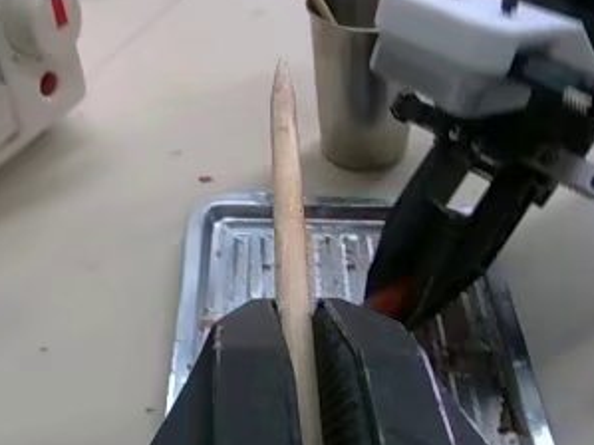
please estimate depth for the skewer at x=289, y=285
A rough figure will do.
4 in

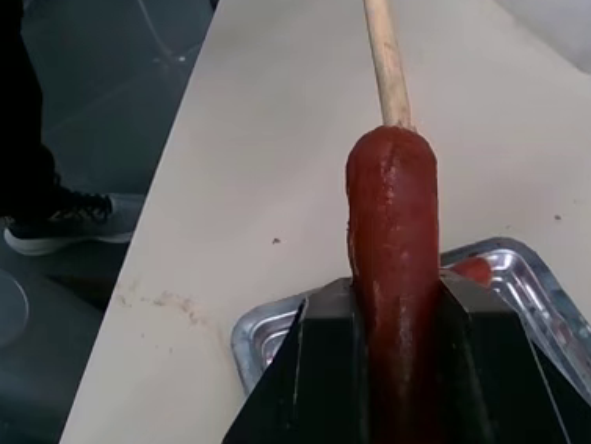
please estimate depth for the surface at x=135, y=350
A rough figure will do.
10 in

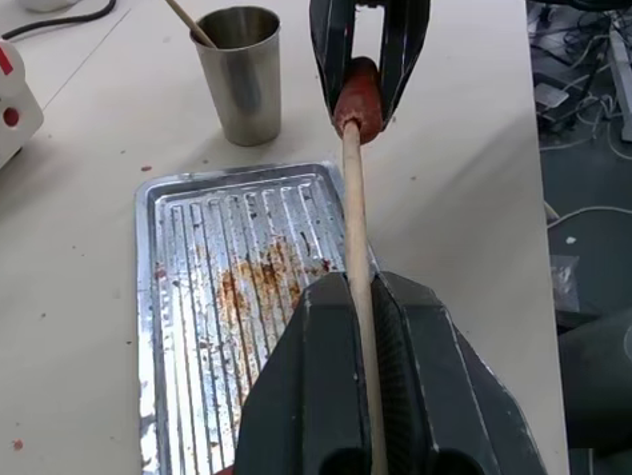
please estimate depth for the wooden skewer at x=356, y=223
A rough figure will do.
4 in

